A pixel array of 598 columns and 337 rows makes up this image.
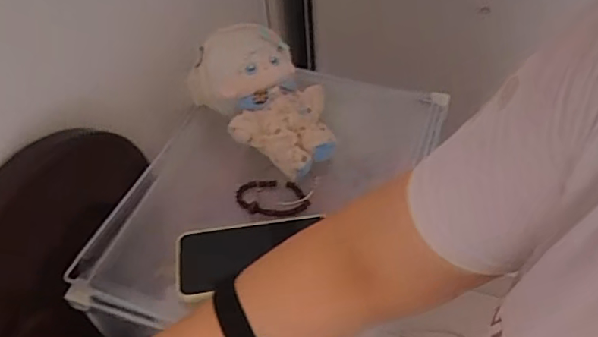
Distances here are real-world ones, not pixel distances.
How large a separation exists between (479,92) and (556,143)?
0.724 metres

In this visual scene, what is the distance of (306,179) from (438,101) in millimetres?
206

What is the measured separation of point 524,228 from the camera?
26.7 cm

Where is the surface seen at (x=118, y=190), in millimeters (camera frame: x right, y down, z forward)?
(-200, 25, 569)

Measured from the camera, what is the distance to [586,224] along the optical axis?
231mm

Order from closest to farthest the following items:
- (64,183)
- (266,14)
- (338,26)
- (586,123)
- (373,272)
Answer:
(586,123) < (373,272) < (64,183) < (266,14) < (338,26)

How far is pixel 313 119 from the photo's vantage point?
62.1cm

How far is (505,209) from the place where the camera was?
0.887 feet

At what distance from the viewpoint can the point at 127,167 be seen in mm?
566

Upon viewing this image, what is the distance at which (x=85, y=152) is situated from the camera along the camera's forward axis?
525 mm

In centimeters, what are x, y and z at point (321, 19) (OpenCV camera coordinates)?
(4.9, -32.7, 112.8)

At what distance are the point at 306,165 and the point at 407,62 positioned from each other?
3.148ft

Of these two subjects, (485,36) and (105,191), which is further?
(485,36)

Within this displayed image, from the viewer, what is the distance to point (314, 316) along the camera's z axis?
14.41 inches

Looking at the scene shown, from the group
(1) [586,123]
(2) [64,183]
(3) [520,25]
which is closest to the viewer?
(1) [586,123]

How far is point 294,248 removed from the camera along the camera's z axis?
15.15 inches

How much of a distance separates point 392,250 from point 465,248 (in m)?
0.067

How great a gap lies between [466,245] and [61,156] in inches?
16.03

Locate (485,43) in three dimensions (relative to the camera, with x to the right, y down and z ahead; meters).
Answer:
(0.316, -0.212, 0.872)

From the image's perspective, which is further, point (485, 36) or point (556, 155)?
point (485, 36)

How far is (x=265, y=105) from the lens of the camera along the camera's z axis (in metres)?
0.606

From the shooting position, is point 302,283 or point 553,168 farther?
point 302,283

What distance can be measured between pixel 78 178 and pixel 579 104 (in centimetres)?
47.5
